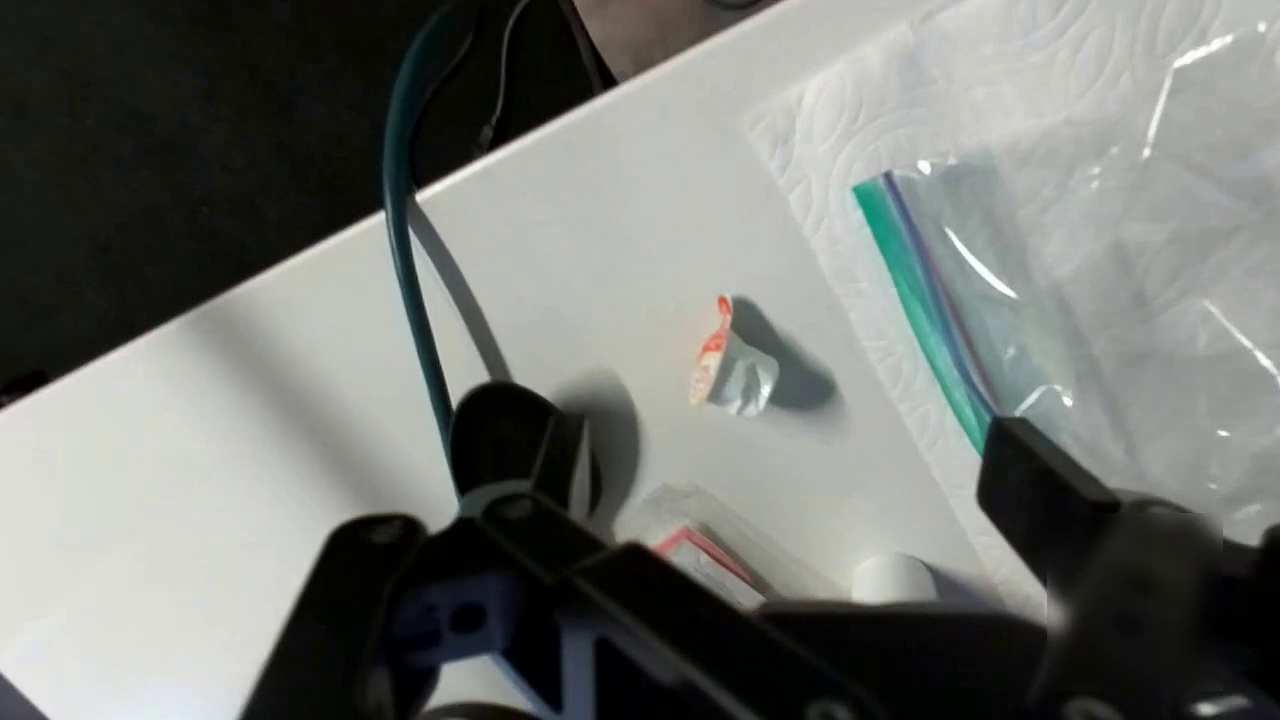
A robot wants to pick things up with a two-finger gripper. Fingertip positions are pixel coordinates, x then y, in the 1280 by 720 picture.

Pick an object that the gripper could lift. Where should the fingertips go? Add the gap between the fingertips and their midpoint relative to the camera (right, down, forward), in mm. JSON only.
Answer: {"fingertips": [[875, 314], [972, 276]], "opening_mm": 36, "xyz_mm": [104, -25, 275]}

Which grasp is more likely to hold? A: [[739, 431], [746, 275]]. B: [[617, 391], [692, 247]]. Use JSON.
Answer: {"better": "A", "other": "misses"}

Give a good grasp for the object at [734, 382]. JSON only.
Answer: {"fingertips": [[683, 331], [799, 384]]}

